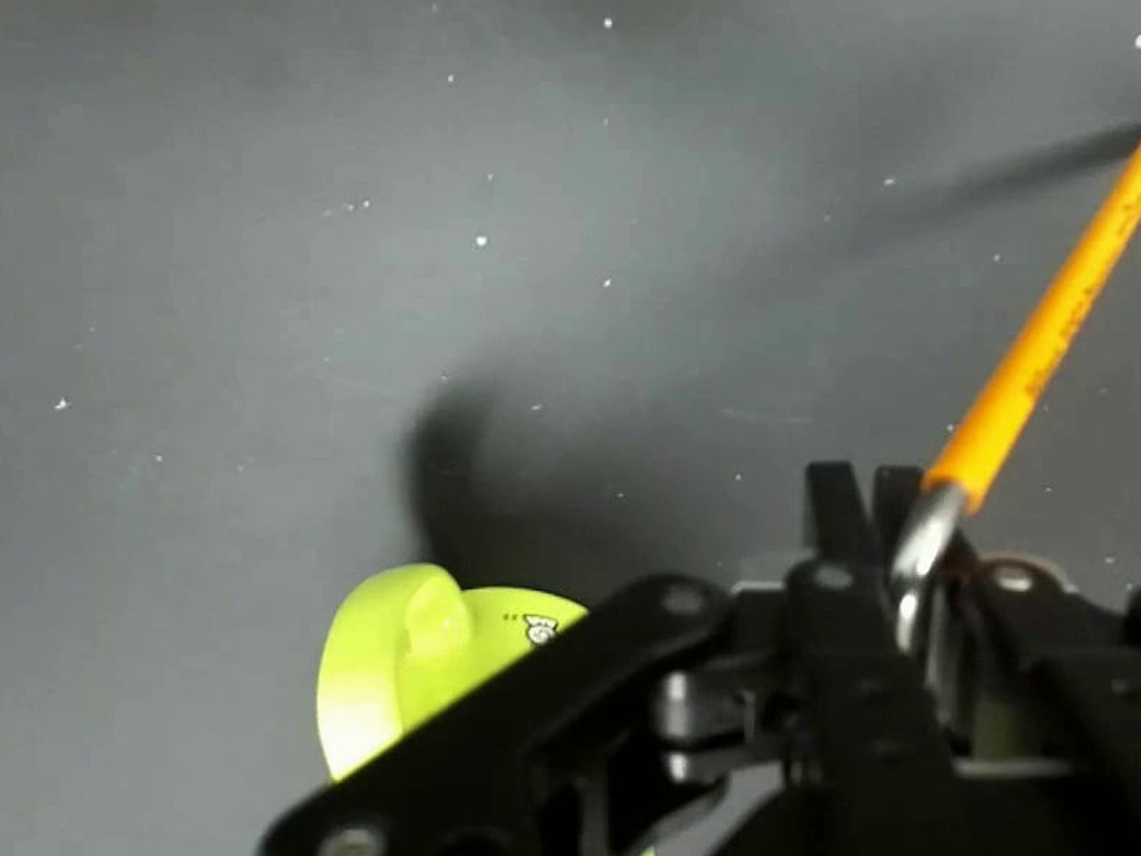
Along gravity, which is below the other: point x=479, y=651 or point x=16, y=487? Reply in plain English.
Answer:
Of point x=479, y=651 and point x=16, y=487, point x=16, y=487 is lower.
